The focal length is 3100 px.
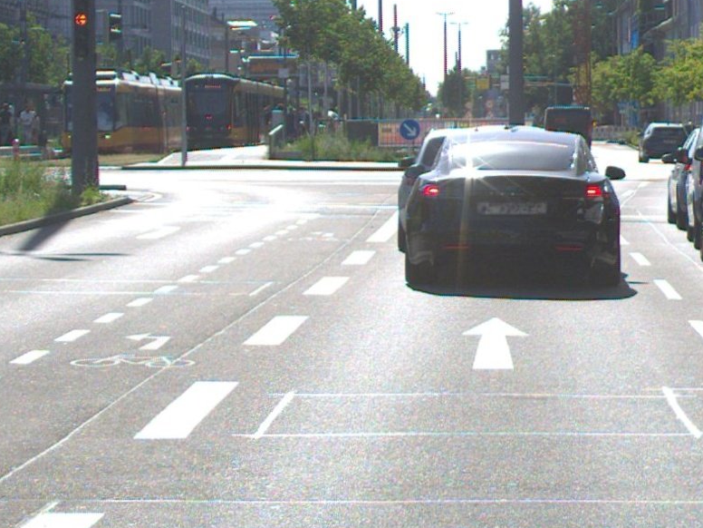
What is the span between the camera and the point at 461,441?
595 inches

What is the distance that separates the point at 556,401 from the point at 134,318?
22.8 ft

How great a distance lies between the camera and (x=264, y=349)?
67.7 ft

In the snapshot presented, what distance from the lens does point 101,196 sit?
47.7 meters

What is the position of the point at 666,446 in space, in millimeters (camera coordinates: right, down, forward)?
(1511, 872, 14896)

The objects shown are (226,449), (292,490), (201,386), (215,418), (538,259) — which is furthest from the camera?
(538,259)

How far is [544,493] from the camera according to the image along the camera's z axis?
42.7 feet

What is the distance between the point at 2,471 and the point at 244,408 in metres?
2.99

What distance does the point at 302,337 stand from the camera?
21746 millimetres

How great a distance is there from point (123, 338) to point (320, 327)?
179 cm

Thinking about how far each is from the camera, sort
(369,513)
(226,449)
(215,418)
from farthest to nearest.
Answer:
1. (215,418)
2. (226,449)
3. (369,513)

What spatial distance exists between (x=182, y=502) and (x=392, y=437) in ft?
8.67

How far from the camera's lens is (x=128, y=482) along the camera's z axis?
13427mm

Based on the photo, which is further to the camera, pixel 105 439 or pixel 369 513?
pixel 105 439

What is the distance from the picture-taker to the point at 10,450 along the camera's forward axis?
14740 millimetres

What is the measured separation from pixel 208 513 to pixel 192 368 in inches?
278

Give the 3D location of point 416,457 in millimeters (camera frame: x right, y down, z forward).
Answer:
(301, 891, 14412)

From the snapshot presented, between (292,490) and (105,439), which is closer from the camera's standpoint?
(292,490)

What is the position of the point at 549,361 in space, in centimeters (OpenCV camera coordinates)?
(126, 62, 1983)

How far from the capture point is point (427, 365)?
19317 millimetres

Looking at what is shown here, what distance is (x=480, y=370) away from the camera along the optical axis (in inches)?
751

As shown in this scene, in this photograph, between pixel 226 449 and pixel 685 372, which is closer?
pixel 226 449

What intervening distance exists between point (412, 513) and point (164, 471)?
189 cm
